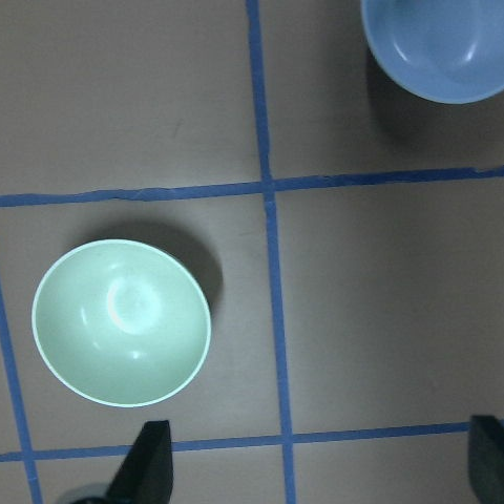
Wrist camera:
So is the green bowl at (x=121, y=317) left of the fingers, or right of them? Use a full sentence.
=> Aligning the TCP with the green bowl at (x=121, y=317) requires a shift to the left.
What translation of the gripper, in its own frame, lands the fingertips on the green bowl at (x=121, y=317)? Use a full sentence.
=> In the end effector's own frame, reaching the green bowl at (x=121, y=317) takes a move of 0.152m to the left, 0.028m down and 0.263m forward.
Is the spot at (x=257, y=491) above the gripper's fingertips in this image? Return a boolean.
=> False.
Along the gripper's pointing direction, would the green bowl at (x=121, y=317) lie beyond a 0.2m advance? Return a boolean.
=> true
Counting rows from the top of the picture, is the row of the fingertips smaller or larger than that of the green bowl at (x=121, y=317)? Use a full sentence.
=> The row number is larger for the fingertips.
